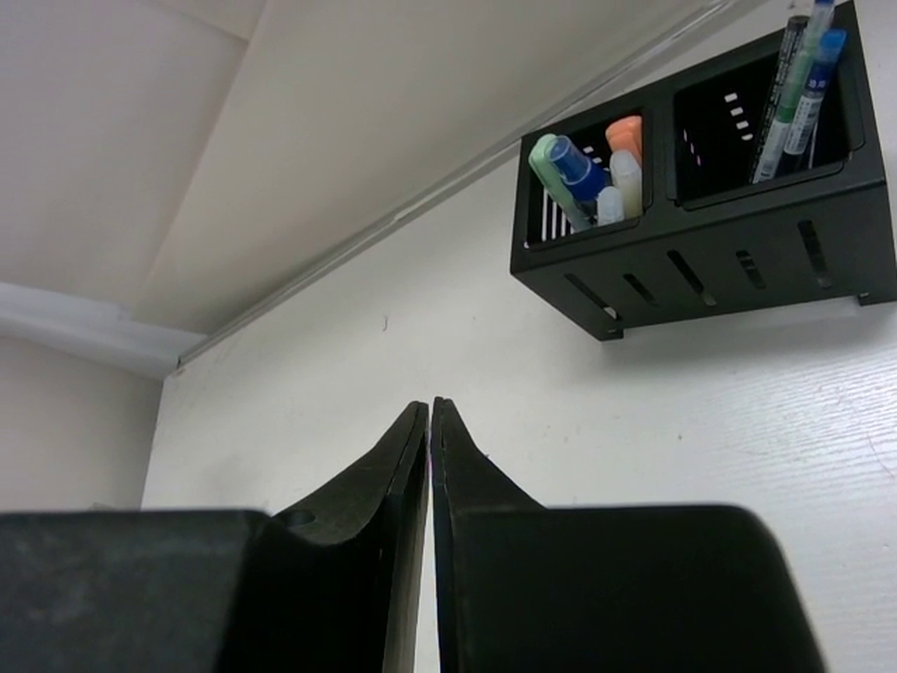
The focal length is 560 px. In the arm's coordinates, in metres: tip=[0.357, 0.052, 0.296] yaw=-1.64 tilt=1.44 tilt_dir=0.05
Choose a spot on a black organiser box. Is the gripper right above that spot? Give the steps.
Black organiser box: at (729, 258)
Where the gripper would land: (728, 543)
Offset right in the image ≈ 0.058 m
Offset up in the image ≈ 0.126 m
Image right, in the arm's axes = (cos(yaw), sin(yaw)) = (cos(-1.64), sin(-1.64)) = (-0.069, -0.998)
Image up, in the arm's axes = (-sin(yaw), cos(yaw)) = (0.998, -0.069)
Move = offset right * image right + offset up * image up = 0.058 * (-0.069, -0.998) + 0.126 * (0.998, -0.069) = (0.122, -0.067) m
Goal = tip + move = (0.357, 0.052) + (0.122, -0.067) = (0.479, -0.015) m
Length of the move = sqrt(0.122^2 + (-0.067)^2) = 0.139 m
Lined up (within 0.02 m)? 0.139 >= 0.02, so no
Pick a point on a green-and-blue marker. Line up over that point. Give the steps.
Green-and-blue marker: at (564, 171)
Where the gripper would land: (728, 543)
Offset right in the image ≈ -0.004 m
Offset up in the image ≈ 0.189 m
Image right, in the arm's axes = (cos(yaw), sin(yaw)) = (cos(-1.64), sin(-1.64)) = (-0.069, -0.998)
Image up, in the arm's axes = (-sin(yaw), cos(yaw)) = (0.998, -0.069)
Move = offset right * image right + offset up * image up = -0.004 * (-0.069, -0.998) + 0.189 * (0.998, -0.069) = (0.189, -0.009) m
Goal = tip + move = (0.357, 0.052) + (0.189, -0.009) = (0.546, 0.043) m
Length of the move = sqrt(0.189^2 + (-0.009)^2) = 0.189 m
Lined up before the move (within 0.02 m)? 0.189 >= 0.02, so no
